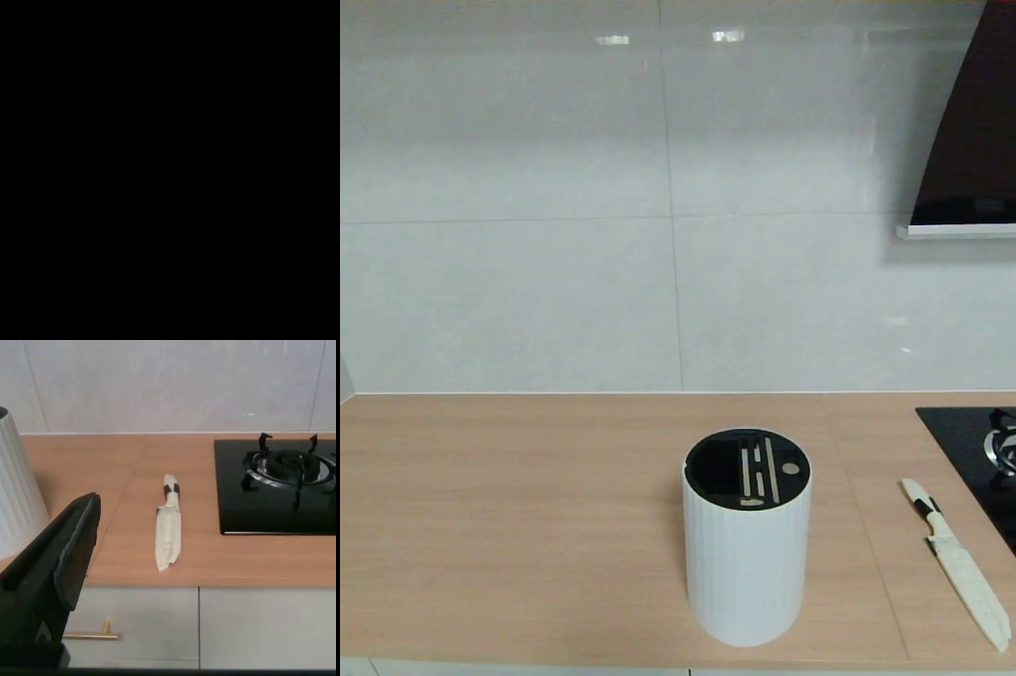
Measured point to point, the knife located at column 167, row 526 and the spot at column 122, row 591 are 4.9 inches apart.
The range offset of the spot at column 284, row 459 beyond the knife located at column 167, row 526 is 6.5 inches.
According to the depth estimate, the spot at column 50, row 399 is 36.2 inches from the camera.
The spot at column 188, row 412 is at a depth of 35.7 inches.
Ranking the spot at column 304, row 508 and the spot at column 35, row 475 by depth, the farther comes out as the spot at column 35, row 475.
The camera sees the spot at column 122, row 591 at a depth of 19.3 inches.
